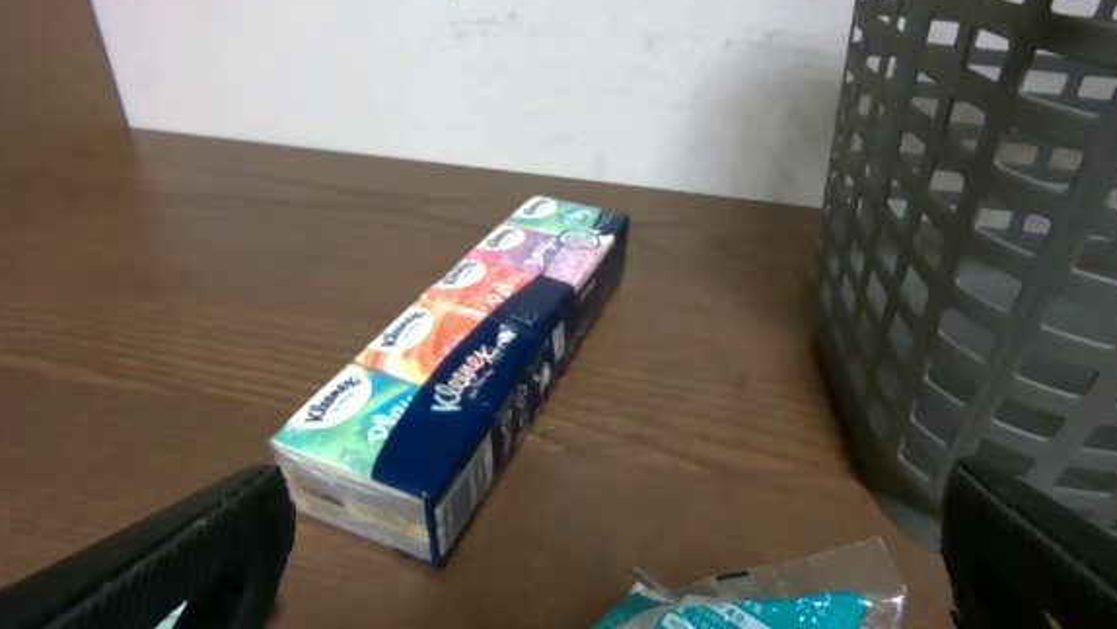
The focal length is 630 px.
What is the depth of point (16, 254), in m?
0.440
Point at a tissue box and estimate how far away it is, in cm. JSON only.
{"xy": [397, 443], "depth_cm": 25.2}
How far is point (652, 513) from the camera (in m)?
0.296
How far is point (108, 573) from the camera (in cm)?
6.1
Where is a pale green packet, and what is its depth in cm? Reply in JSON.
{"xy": [829, 591], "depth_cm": 18.2}
